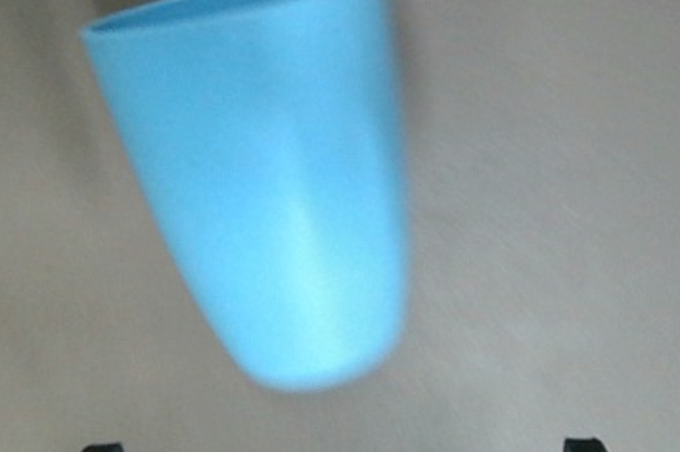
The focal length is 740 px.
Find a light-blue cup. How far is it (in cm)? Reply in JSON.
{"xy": [251, 92], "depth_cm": 16.1}
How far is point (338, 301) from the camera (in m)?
0.188
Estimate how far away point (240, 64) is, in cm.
15.8
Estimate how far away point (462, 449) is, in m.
0.277
